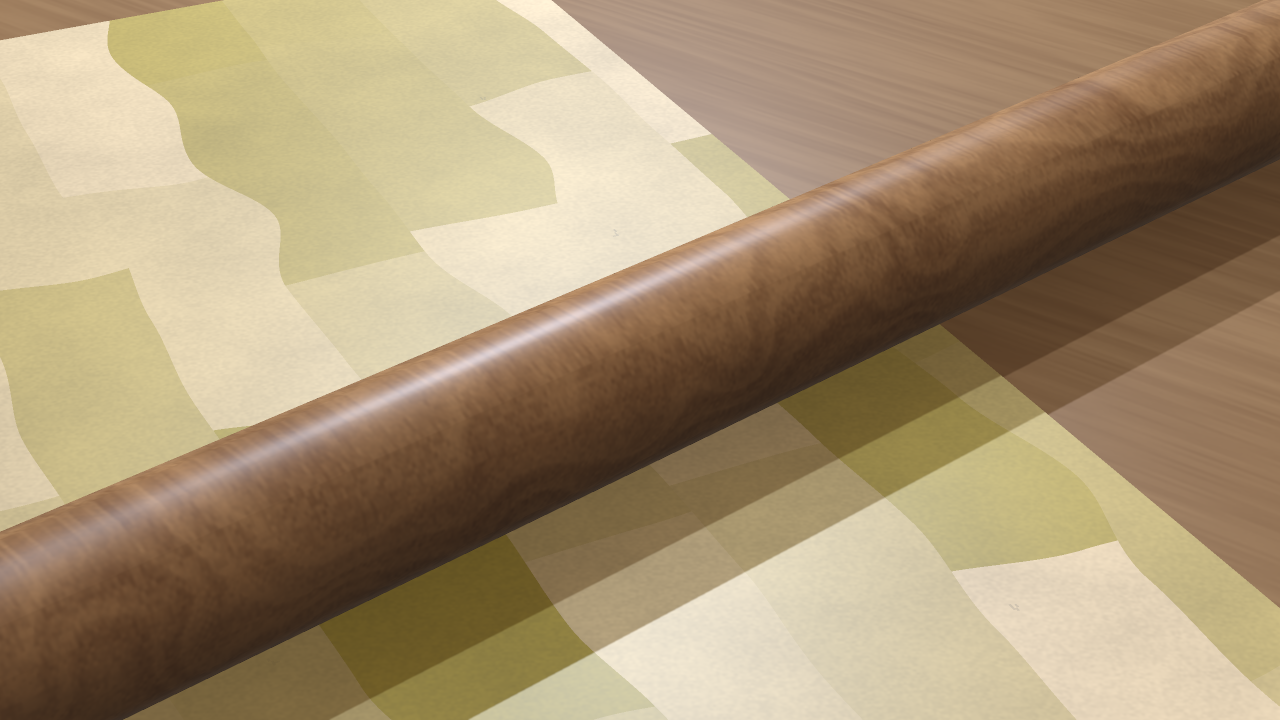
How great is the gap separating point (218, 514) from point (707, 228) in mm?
130

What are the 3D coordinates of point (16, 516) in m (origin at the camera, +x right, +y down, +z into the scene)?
(-0.081, 0.020, 0.317)

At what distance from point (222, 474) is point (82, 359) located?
7.9 cm

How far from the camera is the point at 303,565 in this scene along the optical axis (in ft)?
0.920

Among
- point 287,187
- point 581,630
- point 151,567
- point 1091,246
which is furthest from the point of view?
point 287,187

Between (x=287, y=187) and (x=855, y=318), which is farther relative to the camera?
(x=287, y=187)

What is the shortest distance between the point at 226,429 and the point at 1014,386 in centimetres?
11.0

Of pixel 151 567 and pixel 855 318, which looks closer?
pixel 151 567

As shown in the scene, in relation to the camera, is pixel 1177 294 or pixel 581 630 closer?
pixel 581 630

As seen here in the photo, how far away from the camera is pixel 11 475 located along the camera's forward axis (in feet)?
1.068

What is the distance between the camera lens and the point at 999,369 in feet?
1.147

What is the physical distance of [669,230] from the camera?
385 millimetres

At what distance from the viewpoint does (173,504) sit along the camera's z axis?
10.83 inches

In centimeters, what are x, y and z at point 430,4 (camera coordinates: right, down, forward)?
(-4.0, -6.7, 46.3)

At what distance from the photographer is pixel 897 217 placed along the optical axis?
1.110 ft

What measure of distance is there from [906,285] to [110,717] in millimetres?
126

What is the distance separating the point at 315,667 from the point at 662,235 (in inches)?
4.59

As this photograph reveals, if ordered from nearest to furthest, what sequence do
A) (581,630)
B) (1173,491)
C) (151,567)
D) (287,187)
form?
(151,567)
(581,630)
(1173,491)
(287,187)

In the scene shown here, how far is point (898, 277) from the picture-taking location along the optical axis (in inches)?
13.22

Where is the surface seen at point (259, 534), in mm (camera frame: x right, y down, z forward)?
(-43, 20, 277)

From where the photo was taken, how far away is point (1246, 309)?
14.35 inches

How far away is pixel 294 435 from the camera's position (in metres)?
0.287

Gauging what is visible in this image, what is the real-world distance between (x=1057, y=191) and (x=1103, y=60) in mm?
95
